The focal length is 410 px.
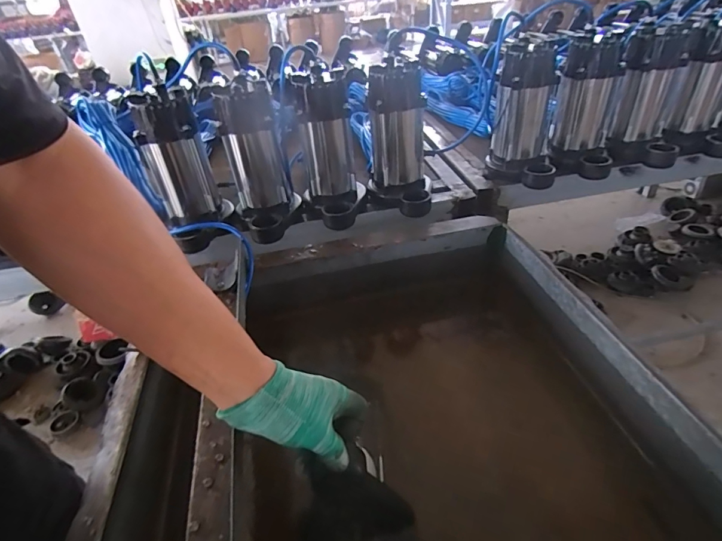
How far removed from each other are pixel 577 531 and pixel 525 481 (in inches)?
2.82

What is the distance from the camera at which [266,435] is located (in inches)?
13.90

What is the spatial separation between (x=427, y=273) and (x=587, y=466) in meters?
0.366

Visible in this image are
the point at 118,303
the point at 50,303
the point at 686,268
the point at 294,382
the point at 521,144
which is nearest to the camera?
the point at 118,303

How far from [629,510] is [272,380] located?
437mm

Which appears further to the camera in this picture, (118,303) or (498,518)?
(498,518)

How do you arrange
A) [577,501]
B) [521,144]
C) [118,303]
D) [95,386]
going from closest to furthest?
[118,303]
[577,501]
[521,144]
[95,386]

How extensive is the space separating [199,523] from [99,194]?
0.280 metres

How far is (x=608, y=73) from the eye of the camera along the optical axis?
2.358 ft

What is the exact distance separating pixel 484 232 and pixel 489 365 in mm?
219

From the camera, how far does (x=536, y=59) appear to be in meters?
0.702

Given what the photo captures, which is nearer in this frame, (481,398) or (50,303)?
(481,398)

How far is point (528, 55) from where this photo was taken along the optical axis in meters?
0.695

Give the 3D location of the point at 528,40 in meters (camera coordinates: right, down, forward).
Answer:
(0.293, -0.403, 0.718)

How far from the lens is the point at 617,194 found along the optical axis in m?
2.133

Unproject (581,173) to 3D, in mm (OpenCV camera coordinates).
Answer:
(412, -182, 766)

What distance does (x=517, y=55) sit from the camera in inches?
28.14

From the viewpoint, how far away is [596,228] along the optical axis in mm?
1976

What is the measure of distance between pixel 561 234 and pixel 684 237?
1.586ft

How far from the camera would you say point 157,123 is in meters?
0.637

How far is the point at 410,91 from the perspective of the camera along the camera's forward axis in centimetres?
65.9

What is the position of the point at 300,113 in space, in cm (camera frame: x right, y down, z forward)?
(-9.7, -25.2, 65.9)

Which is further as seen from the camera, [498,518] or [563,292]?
[563,292]
